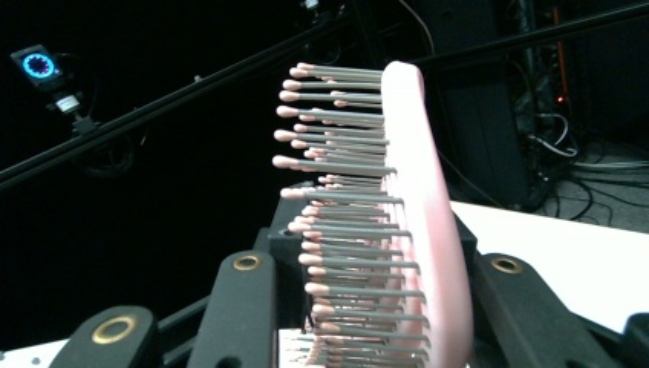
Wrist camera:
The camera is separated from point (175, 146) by ninety-eight centimetres.
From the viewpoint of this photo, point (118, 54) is eighty-seven centimetres away.
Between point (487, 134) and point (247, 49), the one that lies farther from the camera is point (487, 134).
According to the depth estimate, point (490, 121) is one hundred twenty-one centimetres from the camera.
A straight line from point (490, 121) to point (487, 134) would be five centimetres long.
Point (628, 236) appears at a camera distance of thirty-six centimetres.
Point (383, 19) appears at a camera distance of one hundred twenty-four centimetres.
